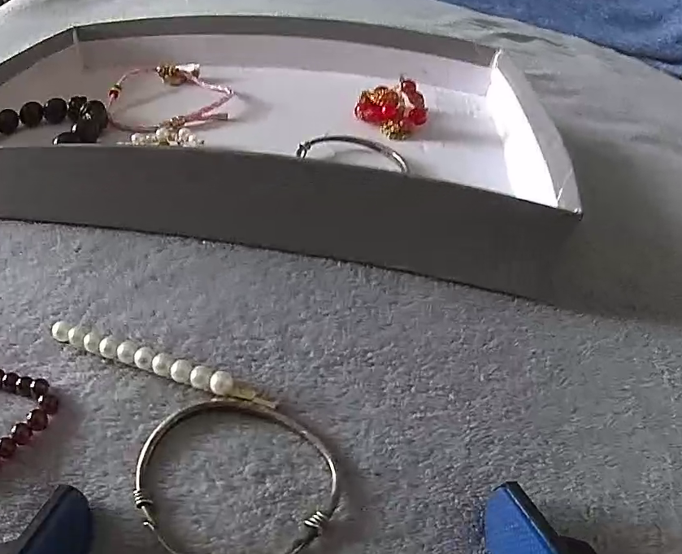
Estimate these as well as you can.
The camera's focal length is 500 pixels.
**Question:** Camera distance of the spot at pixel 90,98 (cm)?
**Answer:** approximately 26.7 cm

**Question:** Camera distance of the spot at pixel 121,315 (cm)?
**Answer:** approximately 14.0 cm

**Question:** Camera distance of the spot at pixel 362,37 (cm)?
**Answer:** approximately 28.6 cm

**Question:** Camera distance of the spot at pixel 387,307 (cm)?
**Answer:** approximately 15.3 cm

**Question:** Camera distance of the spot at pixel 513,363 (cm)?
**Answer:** approximately 14.2 cm

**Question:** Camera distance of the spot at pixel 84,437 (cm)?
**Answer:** approximately 10.8 cm

